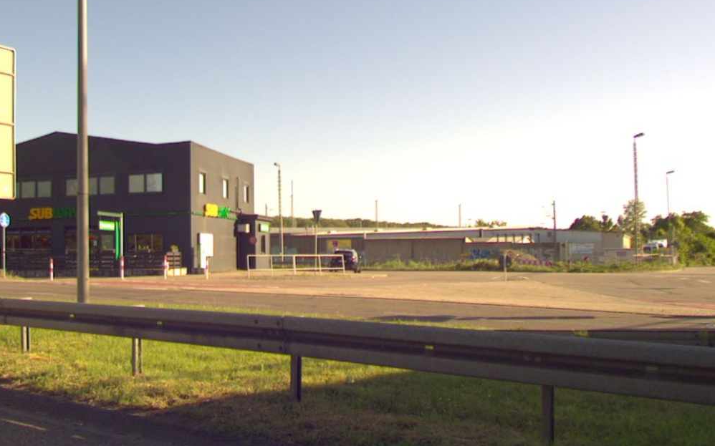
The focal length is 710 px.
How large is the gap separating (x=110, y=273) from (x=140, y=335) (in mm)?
32487

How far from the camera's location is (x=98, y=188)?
40447 millimetres

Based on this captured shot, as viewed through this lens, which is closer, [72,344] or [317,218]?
[72,344]

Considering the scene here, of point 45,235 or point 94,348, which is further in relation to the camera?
point 45,235

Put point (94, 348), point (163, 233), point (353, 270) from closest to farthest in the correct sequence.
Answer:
point (94, 348) → point (163, 233) → point (353, 270)

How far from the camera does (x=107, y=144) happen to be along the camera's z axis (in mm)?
40471

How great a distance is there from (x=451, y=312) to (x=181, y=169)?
26153 mm

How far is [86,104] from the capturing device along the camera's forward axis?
11.0 m

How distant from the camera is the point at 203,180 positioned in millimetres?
41284

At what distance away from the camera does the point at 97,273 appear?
37106 mm

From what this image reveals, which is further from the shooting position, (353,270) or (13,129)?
(353,270)

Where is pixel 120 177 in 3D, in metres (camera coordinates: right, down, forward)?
(-13.77, -2.58, 40.11)

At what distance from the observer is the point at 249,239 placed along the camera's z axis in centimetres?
4650

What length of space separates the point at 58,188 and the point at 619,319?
3486cm

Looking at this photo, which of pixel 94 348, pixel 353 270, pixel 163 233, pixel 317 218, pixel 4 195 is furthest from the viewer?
pixel 353 270

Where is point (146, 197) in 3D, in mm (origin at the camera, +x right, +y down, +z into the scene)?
(-12108, -1433, 39704)

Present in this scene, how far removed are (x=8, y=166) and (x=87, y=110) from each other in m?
3.70

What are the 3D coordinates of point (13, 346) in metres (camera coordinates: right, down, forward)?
(-4.66, 1.63, 9.07)

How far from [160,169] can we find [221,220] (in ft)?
18.3

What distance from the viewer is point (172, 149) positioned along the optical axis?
1555 inches

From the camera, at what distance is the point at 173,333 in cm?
610

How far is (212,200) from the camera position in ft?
139

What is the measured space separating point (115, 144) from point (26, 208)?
24.0 ft
